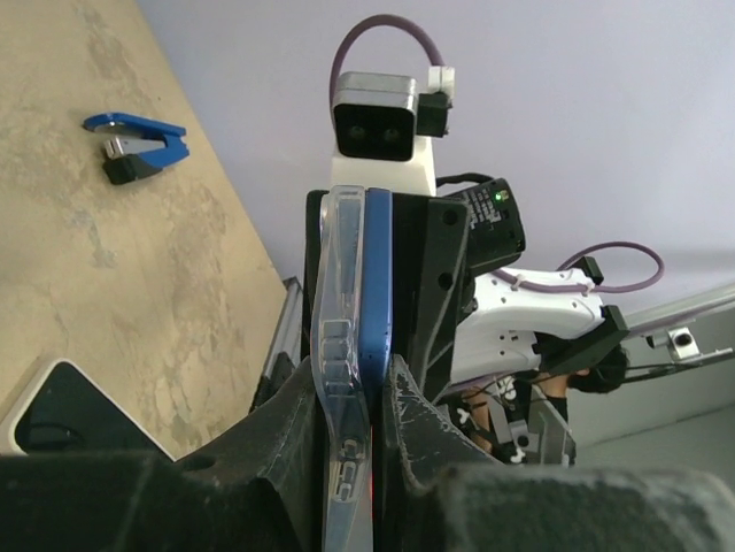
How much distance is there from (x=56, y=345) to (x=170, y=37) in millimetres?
521

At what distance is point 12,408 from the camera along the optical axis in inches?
12.03

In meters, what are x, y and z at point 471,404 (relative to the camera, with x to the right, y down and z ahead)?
(0.216, 0.266, 1.016)

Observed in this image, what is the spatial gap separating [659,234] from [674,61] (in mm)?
277

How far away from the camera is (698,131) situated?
29.27 inches

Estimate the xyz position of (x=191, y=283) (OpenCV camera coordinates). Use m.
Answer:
(-0.198, 0.009, 0.561)

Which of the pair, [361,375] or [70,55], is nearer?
[361,375]

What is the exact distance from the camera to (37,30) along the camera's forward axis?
45.1 cm

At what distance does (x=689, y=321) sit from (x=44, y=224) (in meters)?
0.99

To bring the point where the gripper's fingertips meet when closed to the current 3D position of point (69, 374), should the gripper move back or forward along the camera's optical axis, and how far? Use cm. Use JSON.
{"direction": "forward", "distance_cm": 19.7}

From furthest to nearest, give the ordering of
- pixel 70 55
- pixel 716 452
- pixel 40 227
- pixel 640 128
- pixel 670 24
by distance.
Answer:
pixel 716 452, pixel 640 128, pixel 670 24, pixel 70 55, pixel 40 227

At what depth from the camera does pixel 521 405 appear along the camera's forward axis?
1016 millimetres

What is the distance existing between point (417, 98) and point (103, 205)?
0.34 m

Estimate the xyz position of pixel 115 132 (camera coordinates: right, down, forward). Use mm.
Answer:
(-252, -143, 499)

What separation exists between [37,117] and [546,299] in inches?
18.74

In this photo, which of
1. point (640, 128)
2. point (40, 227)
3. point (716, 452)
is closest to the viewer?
point (40, 227)

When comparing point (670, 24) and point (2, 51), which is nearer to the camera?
point (2, 51)

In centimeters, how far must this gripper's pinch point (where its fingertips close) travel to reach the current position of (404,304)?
10.4

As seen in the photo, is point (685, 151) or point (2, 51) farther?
point (685, 151)

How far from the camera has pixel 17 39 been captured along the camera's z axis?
42.3 cm

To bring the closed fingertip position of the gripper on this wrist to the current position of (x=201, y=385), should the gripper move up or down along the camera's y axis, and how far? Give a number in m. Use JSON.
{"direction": "down", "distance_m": 0.088}

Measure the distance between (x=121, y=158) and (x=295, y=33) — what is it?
349mm

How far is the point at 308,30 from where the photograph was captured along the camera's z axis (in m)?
0.69

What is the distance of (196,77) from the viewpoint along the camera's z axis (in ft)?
2.39

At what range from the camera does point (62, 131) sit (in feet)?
1.43

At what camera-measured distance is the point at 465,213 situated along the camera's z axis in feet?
0.82

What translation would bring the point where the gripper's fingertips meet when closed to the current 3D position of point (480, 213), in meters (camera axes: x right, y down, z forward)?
(0.080, -0.068, 0.182)
